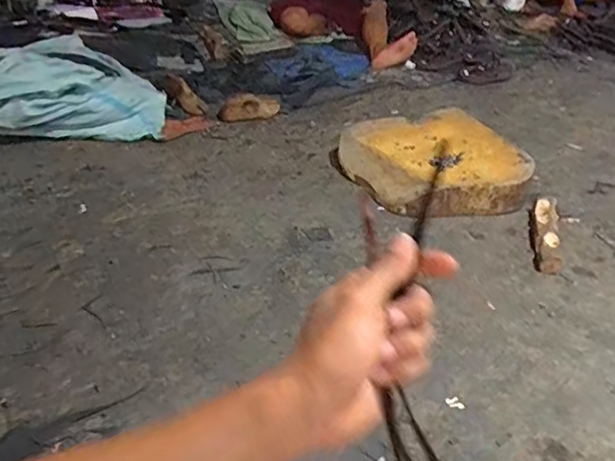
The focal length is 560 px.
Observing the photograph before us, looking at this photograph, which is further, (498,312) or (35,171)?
(35,171)

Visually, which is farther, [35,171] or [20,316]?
[35,171]

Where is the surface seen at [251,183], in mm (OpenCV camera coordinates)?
(-144, -120, 1439)

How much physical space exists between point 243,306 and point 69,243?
0.429 meters

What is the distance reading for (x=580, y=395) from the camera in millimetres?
943

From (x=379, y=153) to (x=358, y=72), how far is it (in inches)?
30.14

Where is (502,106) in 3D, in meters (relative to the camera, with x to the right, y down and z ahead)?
(0.680, -0.432, 1.966)

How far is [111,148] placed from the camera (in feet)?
5.043

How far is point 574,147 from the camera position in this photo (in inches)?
68.25

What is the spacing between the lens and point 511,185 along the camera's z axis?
1.352 m

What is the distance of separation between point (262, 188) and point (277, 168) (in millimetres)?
140

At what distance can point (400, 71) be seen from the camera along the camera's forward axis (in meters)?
2.192

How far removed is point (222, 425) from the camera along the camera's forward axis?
1.037ft

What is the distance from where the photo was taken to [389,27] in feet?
7.963

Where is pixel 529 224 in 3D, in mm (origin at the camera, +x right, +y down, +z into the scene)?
(534, -15, 1355)

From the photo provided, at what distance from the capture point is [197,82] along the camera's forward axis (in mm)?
1933

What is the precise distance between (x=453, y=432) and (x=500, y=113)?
4.393ft

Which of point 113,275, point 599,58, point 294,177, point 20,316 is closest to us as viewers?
point 20,316

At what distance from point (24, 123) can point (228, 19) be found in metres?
1.234

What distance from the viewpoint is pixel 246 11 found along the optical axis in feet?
8.219

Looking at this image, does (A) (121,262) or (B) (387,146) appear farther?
(B) (387,146)

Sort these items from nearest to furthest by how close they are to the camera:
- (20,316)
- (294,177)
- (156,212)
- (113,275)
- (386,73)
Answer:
(20,316) → (113,275) → (156,212) → (294,177) → (386,73)

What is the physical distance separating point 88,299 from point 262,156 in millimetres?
714
